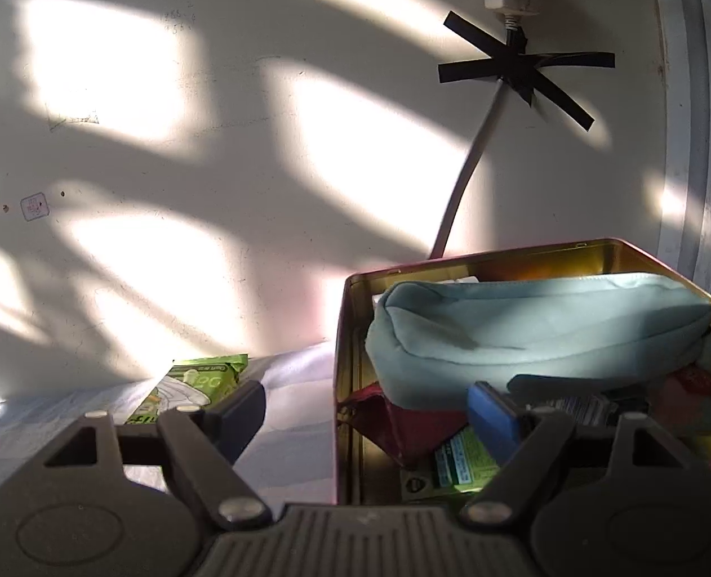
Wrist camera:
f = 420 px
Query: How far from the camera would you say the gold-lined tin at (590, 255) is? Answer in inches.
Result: 16.3in.
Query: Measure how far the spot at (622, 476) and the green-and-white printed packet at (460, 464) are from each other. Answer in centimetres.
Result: About 18.0cm.
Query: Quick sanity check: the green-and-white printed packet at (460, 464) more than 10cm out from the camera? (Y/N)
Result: Y
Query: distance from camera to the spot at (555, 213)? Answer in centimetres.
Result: Somewhere near 44.5cm.
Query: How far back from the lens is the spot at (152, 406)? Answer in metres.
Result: That's 0.333m.
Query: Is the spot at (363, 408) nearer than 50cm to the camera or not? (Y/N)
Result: Y
